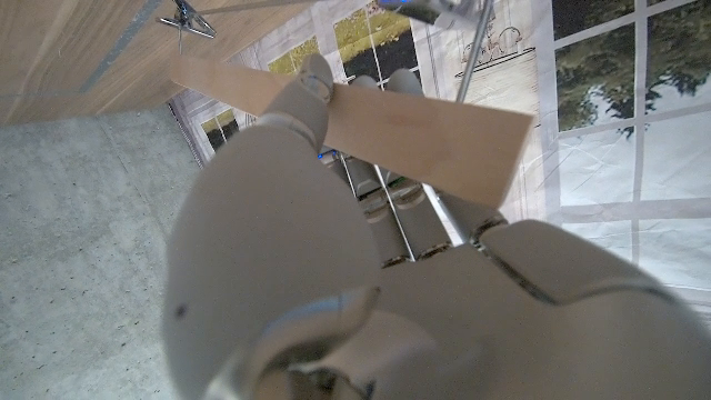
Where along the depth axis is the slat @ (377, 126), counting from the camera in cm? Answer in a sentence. Along the camera's viewing axis, the slat @ (377, 126) is 11.0 centimeters out.
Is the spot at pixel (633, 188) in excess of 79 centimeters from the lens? Nope
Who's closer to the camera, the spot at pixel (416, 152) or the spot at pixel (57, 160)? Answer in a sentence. Of the spot at pixel (416, 152) and the spot at pixel (57, 160), nearest the camera position is the spot at pixel (416, 152).
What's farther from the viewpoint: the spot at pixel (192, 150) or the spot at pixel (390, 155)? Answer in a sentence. Comparing the spot at pixel (390, 155) and the spot at pixel (192, 150), the more distant object is the spot at pixel (192, 150).
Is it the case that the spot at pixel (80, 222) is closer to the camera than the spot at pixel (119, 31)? Nope
